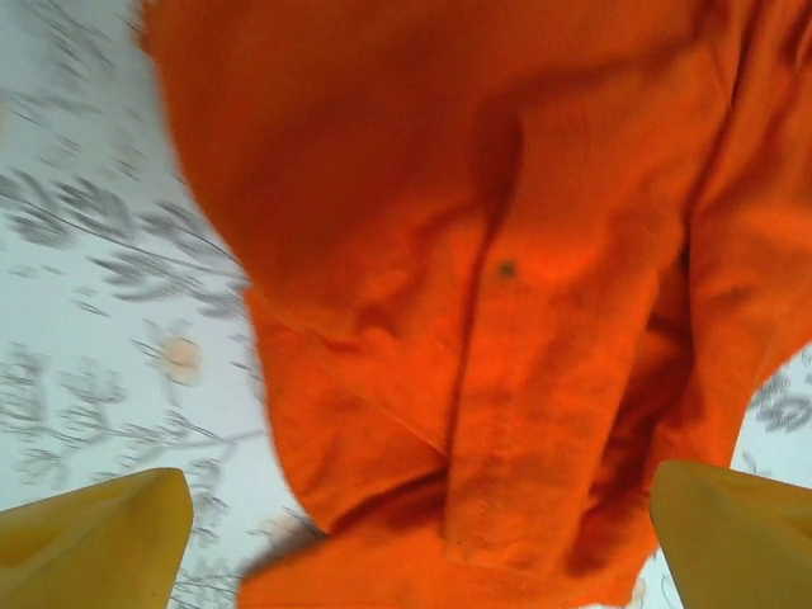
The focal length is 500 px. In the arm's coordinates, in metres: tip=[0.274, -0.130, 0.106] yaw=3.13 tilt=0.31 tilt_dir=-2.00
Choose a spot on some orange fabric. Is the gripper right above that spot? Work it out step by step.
Orange fabric: at (517, 221)
Going straight down, the gripper lands at: (389, 372)
Error right in the picture ≈ 0.045 m
Error up in the picture ≈ 0.049 m
Picture right, in the arm's axes = (cos(yaw), sin(yaw)) = (cos(3.13), sin(3.13)) = (-1.000, 0.012)
Picture up, in the arm's axes = (-sin(yaw), cos(yaw)) = (-0.012, -1.000)
Move = error right × picture right + error up × picture up = 0.045 × (-1.000, 0.012) + 0.049 × (-0.012, -1.000) = (-0.046, -0.048) m
New position = tip + move = (0.274, -0.130) + (-0.046, -0.048) = (0.228, -0.178) m
Length of the move = √((-0.046)² + (-0.048)²) = 0.066 m
Lined up (within 0.02 m)? 0.066 ≥ 0.02, so no
